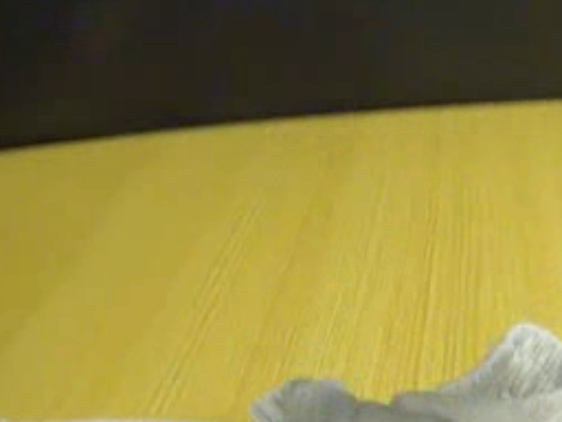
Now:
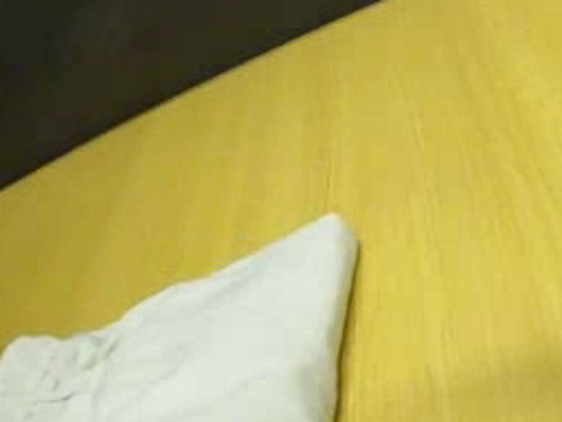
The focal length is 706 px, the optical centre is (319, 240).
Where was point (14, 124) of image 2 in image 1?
[194, 60]
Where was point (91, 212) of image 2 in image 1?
[294, 220]
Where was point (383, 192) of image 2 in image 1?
out of view
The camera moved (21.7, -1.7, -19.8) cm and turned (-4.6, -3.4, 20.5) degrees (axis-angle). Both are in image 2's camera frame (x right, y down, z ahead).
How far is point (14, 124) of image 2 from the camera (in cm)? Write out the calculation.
Same point in image 1: (194, 60)
Lens distortion: too large to triangulate
Depth ≈ 73.2 cm
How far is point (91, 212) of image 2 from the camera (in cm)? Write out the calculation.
Same point in image 1: (294, 220)
Lens distortion: too large to triangulate
Depth ≈ 64.6 cm
